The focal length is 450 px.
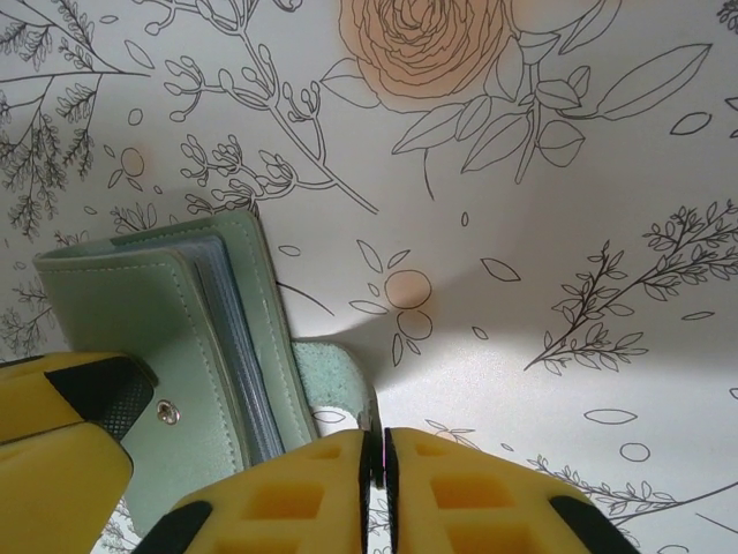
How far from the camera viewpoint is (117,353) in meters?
0.134

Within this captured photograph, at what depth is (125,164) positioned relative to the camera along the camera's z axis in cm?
14.0

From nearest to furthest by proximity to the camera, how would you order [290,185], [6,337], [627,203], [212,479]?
[627,203] < [290,185] < [212,479] < [6,337]

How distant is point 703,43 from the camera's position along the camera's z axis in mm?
83

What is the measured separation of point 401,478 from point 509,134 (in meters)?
0.074

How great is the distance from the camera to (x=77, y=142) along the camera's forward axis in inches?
5.66

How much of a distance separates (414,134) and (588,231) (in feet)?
0.148

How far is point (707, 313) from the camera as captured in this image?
0.096 metres

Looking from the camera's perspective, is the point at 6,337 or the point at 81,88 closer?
the point at 81,88

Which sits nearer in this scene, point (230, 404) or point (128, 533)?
point (230, 404)

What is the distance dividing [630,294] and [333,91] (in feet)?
0.275

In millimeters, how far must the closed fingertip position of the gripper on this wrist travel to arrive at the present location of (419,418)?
39

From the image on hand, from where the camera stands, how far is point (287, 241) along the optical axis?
5.02 inches

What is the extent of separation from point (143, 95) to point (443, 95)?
0.088 metres

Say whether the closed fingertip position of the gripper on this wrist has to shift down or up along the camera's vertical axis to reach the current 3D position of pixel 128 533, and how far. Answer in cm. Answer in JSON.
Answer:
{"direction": "down", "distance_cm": 8.4}

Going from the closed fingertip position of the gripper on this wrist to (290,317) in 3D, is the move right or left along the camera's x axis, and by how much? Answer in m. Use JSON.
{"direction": "left", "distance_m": 0.026}

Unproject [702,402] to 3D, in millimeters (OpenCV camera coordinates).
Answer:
(76, 29, 102)

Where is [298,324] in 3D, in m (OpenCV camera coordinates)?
(-0.022, 0.014, 0.135)

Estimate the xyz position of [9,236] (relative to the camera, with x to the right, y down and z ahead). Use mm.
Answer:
(-139, -16, 170)

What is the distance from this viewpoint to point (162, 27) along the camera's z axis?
0.396 feet

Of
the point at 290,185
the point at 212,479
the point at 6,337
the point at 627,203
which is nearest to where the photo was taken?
the point at 627,203

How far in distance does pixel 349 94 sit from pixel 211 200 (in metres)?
0.053

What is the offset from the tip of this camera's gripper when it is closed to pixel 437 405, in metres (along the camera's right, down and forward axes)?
(0.017, 0.001, 0.033)

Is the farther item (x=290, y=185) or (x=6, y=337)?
(x=6, y=337)

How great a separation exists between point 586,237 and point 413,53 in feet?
0.185

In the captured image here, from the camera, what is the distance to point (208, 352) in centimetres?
12.4

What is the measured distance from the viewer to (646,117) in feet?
0.293
